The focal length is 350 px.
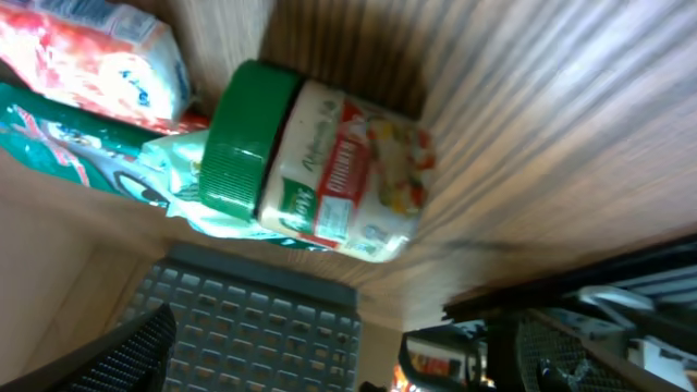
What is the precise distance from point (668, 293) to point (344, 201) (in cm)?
23.6

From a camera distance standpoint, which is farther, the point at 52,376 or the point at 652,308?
the point at 652,308

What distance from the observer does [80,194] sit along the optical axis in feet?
1.49

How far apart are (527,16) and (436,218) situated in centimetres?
16.3

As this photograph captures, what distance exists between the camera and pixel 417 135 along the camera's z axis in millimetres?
144

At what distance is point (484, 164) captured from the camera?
0.607 feet

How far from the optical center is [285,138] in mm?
129

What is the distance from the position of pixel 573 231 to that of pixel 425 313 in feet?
1.30

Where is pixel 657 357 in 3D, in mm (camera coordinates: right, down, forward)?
(223, 116, 250)

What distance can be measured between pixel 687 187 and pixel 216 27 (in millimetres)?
223

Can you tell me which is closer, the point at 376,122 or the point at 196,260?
the point at 376,122

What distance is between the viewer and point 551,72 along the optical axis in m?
0.13

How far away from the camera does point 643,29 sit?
106 millimetres

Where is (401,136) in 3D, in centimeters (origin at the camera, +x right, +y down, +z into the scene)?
(2.2, -2.3, 14.0)

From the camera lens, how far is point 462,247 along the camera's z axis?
0.961 feet

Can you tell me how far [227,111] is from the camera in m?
0.13

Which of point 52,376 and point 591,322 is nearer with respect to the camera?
point 52,376

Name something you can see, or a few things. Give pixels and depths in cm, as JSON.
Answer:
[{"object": "jar", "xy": [316, 169], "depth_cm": 12.8}]
